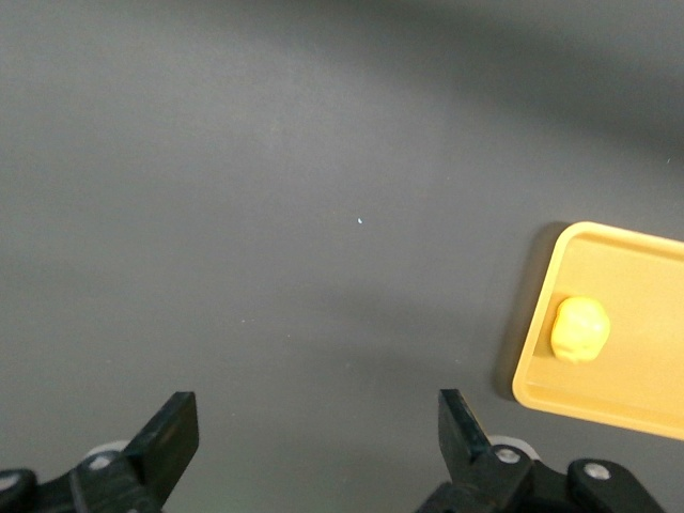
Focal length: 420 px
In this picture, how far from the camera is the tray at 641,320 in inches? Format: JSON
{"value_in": 22.4}
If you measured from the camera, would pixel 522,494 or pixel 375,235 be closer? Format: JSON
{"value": "pixel 522,494"}
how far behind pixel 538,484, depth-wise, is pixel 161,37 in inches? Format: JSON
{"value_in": 16.5}
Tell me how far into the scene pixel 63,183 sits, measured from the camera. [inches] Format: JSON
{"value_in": 21.8}
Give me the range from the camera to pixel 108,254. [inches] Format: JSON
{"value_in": 22.4}
